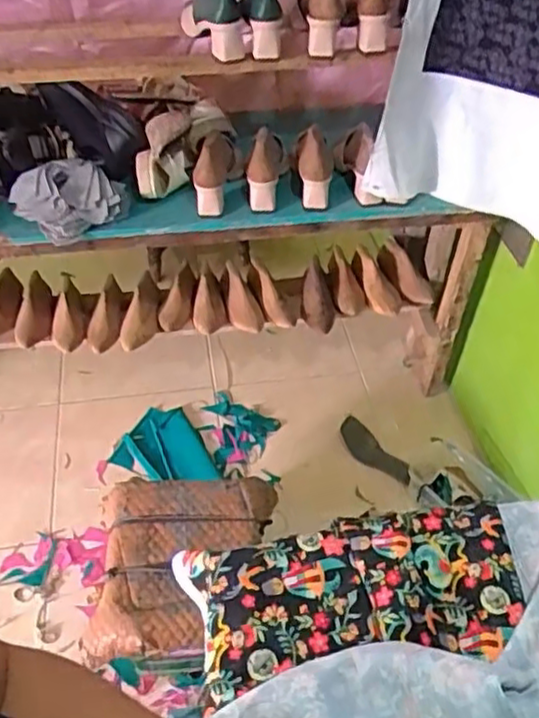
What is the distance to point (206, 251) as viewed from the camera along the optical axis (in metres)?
2.245

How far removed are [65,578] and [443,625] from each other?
101.0 cm

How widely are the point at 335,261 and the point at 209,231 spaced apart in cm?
51.4

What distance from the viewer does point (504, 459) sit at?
158.3 cm

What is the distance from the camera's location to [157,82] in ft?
4.270

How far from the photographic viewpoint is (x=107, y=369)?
186.5cm

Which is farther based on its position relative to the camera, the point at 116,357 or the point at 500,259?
the point at 116,357

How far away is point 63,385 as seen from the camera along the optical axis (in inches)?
72.06

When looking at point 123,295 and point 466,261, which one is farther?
point 123,295

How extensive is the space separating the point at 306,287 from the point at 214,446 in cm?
46.1

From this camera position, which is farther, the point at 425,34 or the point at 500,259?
the point at 500,259

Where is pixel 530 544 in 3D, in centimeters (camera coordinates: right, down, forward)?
(27.1, 19.3, 69.6)

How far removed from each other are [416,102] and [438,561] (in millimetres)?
921

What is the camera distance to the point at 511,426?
157.8cm

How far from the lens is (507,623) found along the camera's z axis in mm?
623

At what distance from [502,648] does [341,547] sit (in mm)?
173

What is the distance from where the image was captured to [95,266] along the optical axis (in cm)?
167.7

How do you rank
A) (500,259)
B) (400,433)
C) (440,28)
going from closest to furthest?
(440,28) → (500,259) → (400,433)

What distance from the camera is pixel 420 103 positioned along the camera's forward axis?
128.2cm

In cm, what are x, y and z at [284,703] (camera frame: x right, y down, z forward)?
(1.2, 27.7, 53.7)

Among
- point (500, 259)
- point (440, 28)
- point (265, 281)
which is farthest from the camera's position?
point (265, 281)

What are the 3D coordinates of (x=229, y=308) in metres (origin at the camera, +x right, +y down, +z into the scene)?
(-0.095, -0.122, 1.613)

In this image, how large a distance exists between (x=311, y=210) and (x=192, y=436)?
680 mm
